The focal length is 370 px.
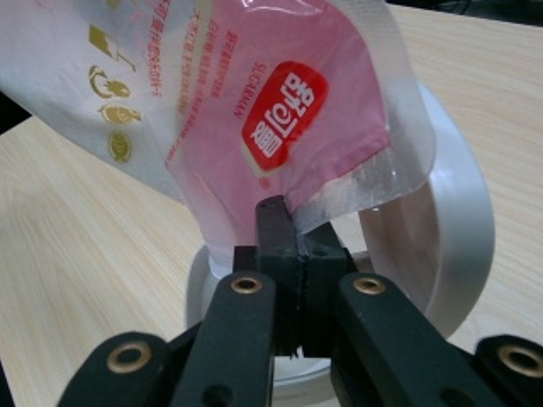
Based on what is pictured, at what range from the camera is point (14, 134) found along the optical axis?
1.648ft

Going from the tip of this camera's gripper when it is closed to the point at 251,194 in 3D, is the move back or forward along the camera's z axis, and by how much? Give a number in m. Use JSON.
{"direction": "forward", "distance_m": 0.020}

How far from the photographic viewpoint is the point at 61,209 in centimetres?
37.9

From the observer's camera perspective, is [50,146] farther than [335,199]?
Yes

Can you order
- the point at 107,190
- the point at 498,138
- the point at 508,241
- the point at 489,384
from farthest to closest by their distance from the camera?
the point at 107,190
the point at 498,138
the point at 508,241
the point at 489,384

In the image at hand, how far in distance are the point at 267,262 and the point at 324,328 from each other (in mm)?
19

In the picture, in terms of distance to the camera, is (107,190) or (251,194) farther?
(107,190)

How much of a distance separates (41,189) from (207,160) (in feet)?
1.175

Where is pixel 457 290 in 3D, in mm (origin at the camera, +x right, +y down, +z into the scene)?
(44, 21, 89)

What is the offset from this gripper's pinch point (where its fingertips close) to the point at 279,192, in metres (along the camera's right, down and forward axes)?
(-0.001, -0.010, 0.008)

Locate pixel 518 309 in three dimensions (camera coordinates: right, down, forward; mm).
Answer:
(151, 65, 232)

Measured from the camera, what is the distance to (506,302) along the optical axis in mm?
236

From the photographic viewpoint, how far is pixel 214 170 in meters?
0.141

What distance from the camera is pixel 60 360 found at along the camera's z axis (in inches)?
10.57

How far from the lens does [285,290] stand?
82 mm

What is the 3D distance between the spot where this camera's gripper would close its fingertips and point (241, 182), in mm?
29

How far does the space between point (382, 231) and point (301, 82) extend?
3.02 inches

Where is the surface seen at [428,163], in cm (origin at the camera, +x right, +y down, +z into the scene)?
(3.2, -0.8, 7.6)

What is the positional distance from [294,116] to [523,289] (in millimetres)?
223

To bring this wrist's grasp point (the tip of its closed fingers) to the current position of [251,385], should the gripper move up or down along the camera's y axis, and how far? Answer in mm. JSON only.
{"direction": "down", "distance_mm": 18}

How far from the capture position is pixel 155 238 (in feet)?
1.071

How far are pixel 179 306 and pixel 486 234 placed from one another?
0.788 ft

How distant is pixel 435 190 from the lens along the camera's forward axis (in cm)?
8.5

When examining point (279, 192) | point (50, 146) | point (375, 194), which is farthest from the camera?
point (50, 146)

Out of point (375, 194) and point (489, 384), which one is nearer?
point (489, 384)

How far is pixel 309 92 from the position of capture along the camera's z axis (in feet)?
0.301
